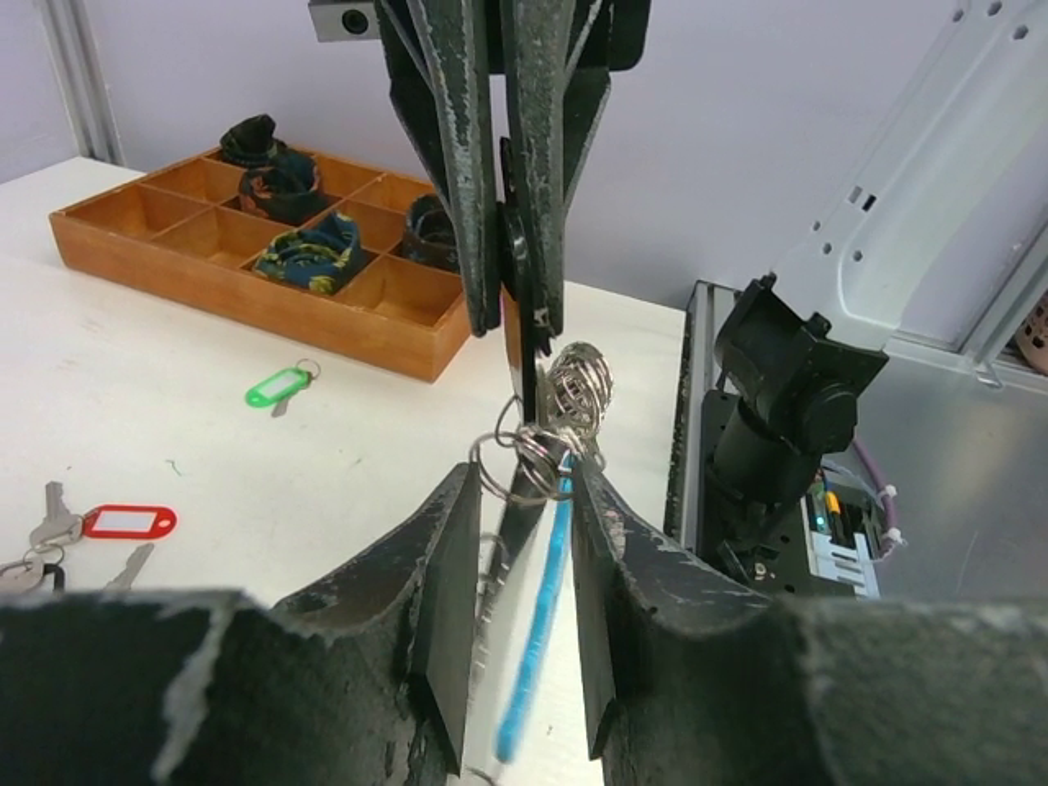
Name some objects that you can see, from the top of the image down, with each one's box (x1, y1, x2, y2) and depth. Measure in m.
- rolled camouflage cloth: [219, 115, 287, 169], 0.641 m
- brown wooden compartment box: [51, 147, 470, 382], 0.542 m
- rolled camouflage cloth: [239, 151, 328, 224], 0.599 m
- rolled camouflage cloth: [254, 213, 367, 295], 0.538 m
- key with green tag: [246, 360, 319, 418], 0.463 m
- blue stick: [496, 478, 571, 765], 0.300 m
- key with red tag: [82, 504, 177, 540], 0.359 m

